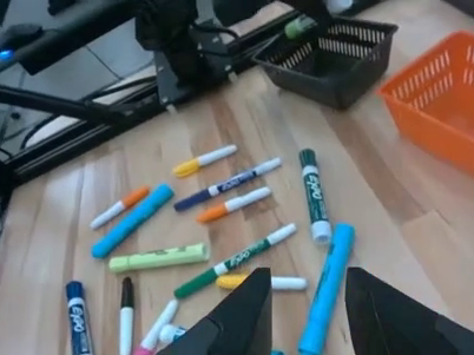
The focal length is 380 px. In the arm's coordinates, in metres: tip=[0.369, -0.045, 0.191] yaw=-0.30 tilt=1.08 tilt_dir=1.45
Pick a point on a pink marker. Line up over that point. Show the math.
Pink marker: pixel (164, 322)
Going straight down, the gripper lands: below the image
Gap right in the image ≈ -0.184 m
Gap up in the image ≈ 0.097 m
Image right, in the arm's axes = (cos(yaw), sin(yaw)) = (cos(-0.30), sin(-0.30)) = (0.955, -0.296)
Image up, in the arm's axes = (-sin(yaw), cos(yaw)) = (0.296, 0.955)
Move = gap right × image right + gap up × image up = -0.184 × (0.955, -0.296) + 0.097 × (0.296, 0.955) = (-0.147, 0.147) m
Target = tip + move = (0.369, -0.045) + (-0.147, 0.147) = (0.222, 0.102) m
Length of the move = √((-0.147)² + 0.147²) = 0.208 m
Lined up before the move (within 0.02 m)? 0.208 ≥ 0.02, so no
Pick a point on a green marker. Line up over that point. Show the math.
Green marker: pixel (190, 288)
Going straight down, the gripper lands: below the image
Gap right in the image ≈ -0.160 m
Gap up in the image ≈ 0.127 m
Image right, in the arm's axes = (cos(yaw), sin(yaw)) = (cos(-0.30), sin(-0.30)) = (0.955, -0.296)
Image up, in the arm's axes = (-sin(yaw), cos(yaw)) = (0.296, 0.955)
Move = gap right × image right + gap up × image up = -0.160 × (0.955, -0.296) + 0.127 × (0.296, 0.955) = (-0.115, 0.169) m
Target = tip + move = (0.369, -0.045) + (-0.115, 0.169) = (0.254, 0.124) m
Length of the move = √((-0.115)² + 0.169²) = 0.204 m
Lined up before the move (within 0.02 m)? 0.204 ≥ 0.02, so no
